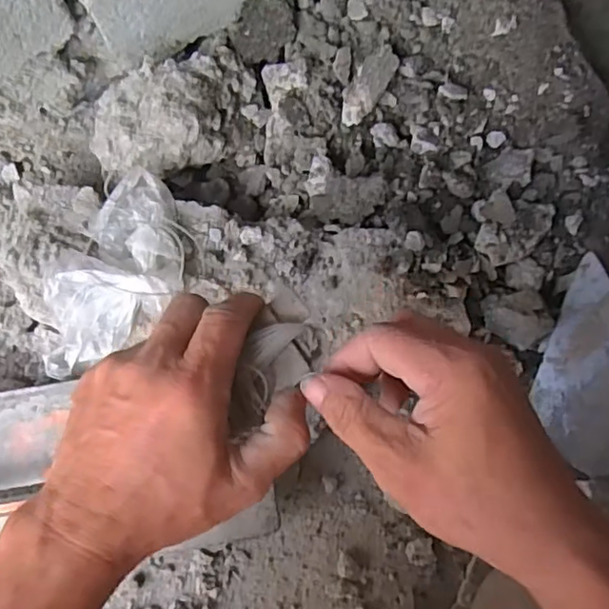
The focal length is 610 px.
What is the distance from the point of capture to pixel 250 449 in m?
0.286

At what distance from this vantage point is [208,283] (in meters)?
0.497

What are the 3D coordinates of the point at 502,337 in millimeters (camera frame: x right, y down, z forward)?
(181, 30, 557)

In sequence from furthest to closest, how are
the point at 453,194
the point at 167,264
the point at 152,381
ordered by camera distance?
the point at 453,194 → the point at 167,264 → the point at 152,381

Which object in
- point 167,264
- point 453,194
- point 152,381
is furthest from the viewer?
point 453,194

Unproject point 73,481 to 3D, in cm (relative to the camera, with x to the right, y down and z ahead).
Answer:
(-10.3, 7.9, 27.3)

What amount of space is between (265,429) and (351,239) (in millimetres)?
258

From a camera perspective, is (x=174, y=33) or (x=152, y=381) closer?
(x=152, y=381)

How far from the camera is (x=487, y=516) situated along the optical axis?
24.5cm

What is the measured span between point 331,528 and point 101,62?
1.593ft

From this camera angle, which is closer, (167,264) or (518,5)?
(167,264)

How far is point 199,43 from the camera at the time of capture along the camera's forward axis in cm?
59.1

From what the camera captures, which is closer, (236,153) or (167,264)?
(167,264)

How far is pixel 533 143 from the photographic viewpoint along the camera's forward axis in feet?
1.876

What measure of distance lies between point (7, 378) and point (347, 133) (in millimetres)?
388

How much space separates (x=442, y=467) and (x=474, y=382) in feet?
0.123

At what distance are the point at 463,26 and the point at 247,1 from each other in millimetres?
209

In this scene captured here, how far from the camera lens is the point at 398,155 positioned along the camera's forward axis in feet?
1.781

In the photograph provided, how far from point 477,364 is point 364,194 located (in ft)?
0.947

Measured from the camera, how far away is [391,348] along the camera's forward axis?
10.91 inches

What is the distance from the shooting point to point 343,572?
1.775ft

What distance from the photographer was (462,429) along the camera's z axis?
0.816 ft

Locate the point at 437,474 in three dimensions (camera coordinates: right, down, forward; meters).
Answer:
(0.055, 0.070, 0.251)
